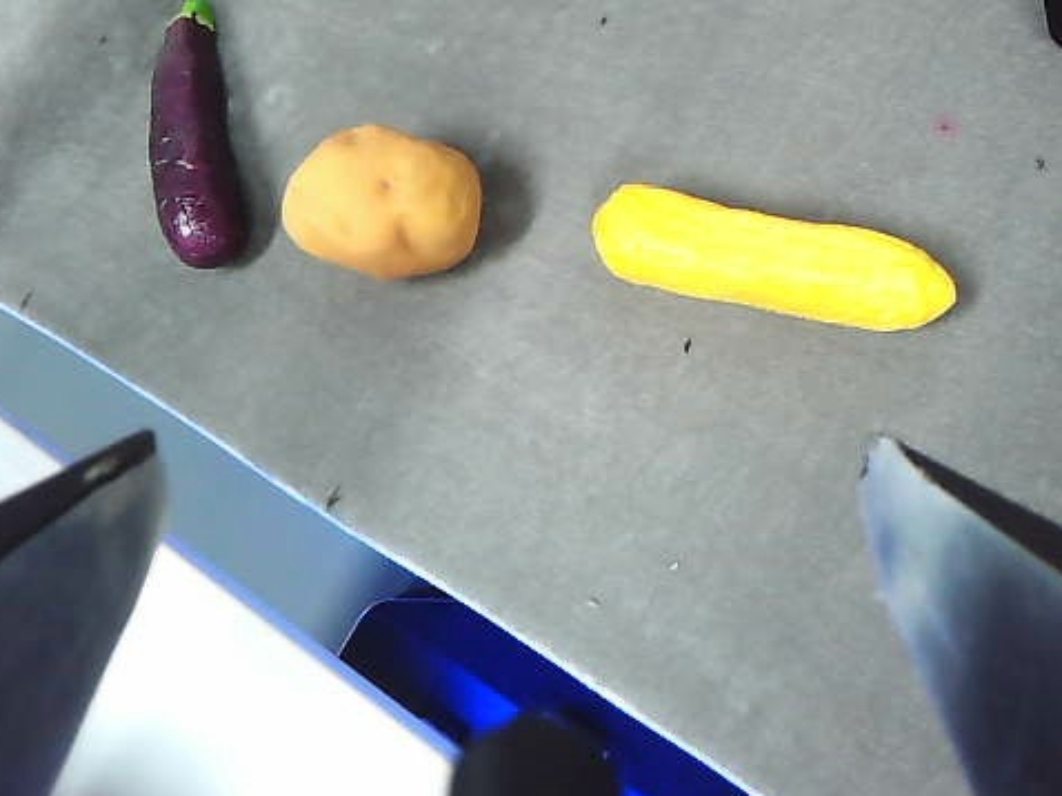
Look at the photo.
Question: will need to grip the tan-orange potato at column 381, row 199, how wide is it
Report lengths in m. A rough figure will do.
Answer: About 0.06 m across.

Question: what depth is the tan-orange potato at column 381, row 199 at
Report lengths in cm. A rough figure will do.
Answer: It's roughly 41 cm from the lens.

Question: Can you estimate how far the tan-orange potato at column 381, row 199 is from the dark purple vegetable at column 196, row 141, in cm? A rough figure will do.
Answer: Approximately 13 cm.

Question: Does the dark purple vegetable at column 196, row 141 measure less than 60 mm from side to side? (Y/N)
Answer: Y.

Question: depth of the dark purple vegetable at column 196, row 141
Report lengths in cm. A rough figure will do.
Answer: Approximately 48 cm.

